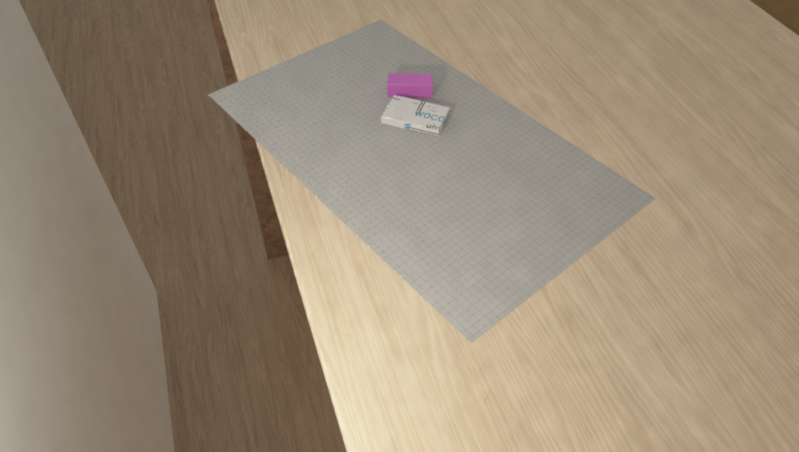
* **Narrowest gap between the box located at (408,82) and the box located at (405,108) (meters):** 0.007
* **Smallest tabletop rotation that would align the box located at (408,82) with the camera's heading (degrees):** 89
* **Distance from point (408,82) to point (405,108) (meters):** 0.044
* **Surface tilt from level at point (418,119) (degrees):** 0
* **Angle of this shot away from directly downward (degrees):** 42
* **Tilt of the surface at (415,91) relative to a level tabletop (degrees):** 90
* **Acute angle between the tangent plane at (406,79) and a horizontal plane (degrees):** 1
